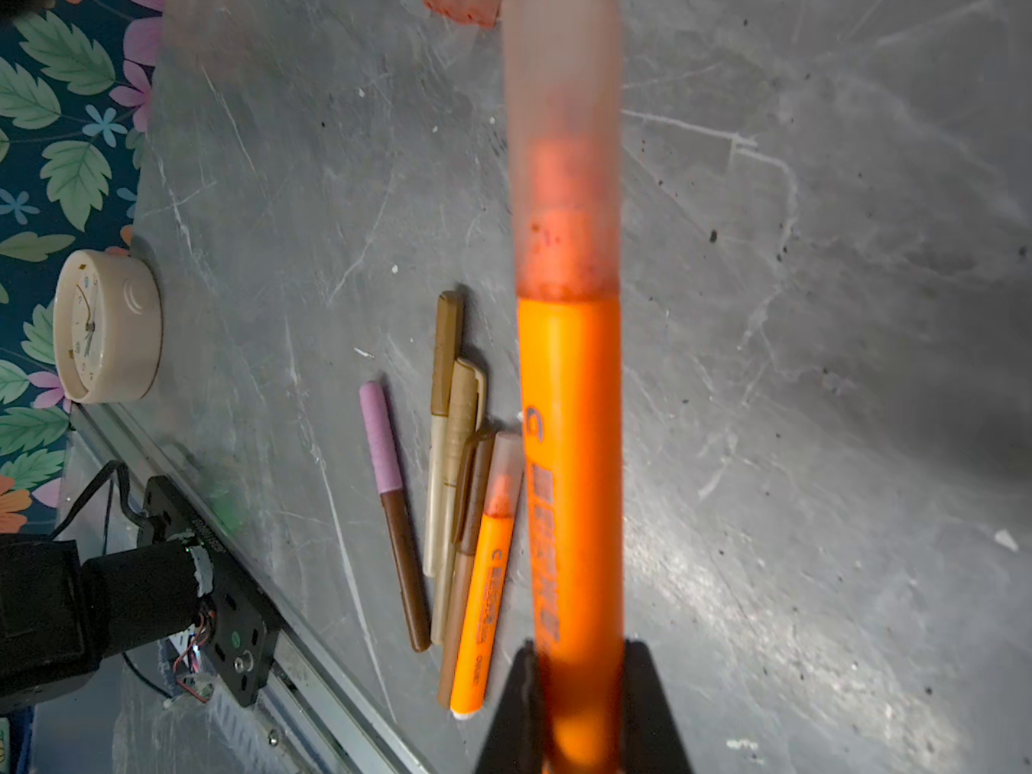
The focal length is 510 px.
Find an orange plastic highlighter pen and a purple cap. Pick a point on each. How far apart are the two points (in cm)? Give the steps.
Orange plastic highlighter pen: pixel (561, 12), depth ~ 6.5 cm
Purple cap: pixel (372, 398), depth ~ 28.5 cm
Difference in the image plane ~ 12.4 cm
Depth difference = 28.5 - 6.5 = 22.0 cm
Distance = sqrt(difference in the image plane**2 + depth difference**2) = sqrt(12.4**2 + 22.0**2) = 25.3 cm
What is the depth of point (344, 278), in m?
0.313
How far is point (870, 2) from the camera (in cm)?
17.0
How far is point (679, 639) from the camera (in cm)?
20.4
